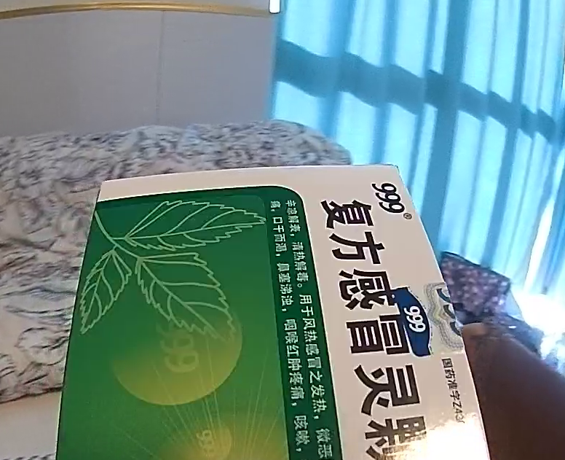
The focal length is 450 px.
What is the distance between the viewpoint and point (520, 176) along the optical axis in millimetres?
1959

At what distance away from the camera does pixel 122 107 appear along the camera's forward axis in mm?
1177

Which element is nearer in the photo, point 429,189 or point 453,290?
point 429,189

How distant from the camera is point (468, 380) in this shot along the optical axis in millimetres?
72

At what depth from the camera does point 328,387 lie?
2.79 inches

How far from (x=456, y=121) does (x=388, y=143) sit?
372 mm

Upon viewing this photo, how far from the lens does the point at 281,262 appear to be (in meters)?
0.088

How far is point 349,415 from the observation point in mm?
68

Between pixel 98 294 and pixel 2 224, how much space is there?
773 mm

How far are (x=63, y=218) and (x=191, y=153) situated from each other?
265 millimetres

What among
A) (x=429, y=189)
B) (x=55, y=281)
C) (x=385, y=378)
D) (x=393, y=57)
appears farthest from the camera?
(x=429, y=189)

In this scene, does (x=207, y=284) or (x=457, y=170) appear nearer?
(x=207, y=284)

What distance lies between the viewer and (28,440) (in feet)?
1.342

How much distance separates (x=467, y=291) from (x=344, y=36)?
122.8cm

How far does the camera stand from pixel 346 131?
1.564m

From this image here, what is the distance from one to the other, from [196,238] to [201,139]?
82.6 cm

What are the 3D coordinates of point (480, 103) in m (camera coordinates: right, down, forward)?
(0.847, -0.580, 1.772)

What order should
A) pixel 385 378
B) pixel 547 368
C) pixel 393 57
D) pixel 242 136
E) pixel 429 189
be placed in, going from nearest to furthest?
1. pixel 385 378
2. pixel 547 368
3. pixel 242 136
4. pixel 393 57
5. pixel 429 189

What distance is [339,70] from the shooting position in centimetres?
147.0

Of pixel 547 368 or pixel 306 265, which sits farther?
pixel 547 368

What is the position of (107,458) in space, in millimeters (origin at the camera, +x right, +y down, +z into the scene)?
(-29, 36, 62)

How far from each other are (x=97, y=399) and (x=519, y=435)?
1.464 ft

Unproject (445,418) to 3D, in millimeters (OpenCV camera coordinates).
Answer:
(28, 31, 68)
